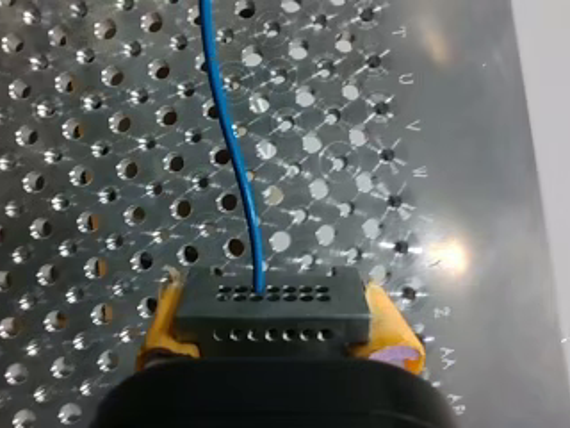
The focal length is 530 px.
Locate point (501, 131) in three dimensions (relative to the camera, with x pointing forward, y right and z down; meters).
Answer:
(0.232, 0.091, -0.035)

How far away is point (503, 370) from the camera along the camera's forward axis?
9.00 inches

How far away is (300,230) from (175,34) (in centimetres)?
9.9

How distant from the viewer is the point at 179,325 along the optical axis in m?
0.11

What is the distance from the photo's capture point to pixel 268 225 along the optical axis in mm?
228

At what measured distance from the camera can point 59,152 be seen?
0.23 m

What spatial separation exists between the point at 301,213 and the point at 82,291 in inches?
3.90

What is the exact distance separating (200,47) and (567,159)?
0.16 metres

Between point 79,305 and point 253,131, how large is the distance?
4.14 inches

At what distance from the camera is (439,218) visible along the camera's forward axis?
230mm

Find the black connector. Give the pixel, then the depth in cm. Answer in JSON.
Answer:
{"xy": [271, 302], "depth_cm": 11.4}

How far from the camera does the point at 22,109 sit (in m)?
0.23

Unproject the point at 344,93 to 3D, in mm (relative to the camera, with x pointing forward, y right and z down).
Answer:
(231, 25, -51)

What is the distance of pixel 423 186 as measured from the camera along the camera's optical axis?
0.23 meters

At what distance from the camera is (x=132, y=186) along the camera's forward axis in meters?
0.23

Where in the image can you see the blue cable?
(232, 152)
